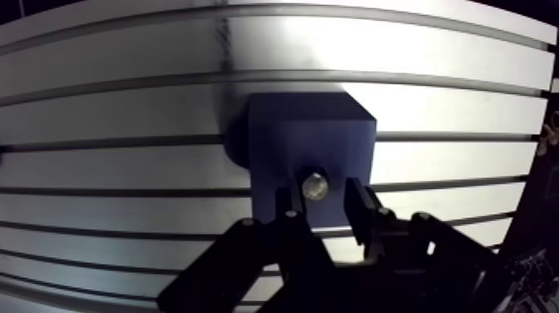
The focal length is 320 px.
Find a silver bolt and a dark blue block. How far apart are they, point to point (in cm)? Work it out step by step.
Silver bolt: at (315, 184), depth ≈ 18.2 cm
Dark blue block: at (311, 128), depth ≈ 17.6 cm
Gap in the image plane ≈ 3.2 cm
Depth gap = 18.2 - 17.6 = 0.6 cm
Distance = sqrt(gap in the image plane^2 + depth gap^2) = sqrt(3.2^2 + 0.6^2) = 3.3 cm
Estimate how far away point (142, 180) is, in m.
0.27
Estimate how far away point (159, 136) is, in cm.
25.7
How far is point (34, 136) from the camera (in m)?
0.25
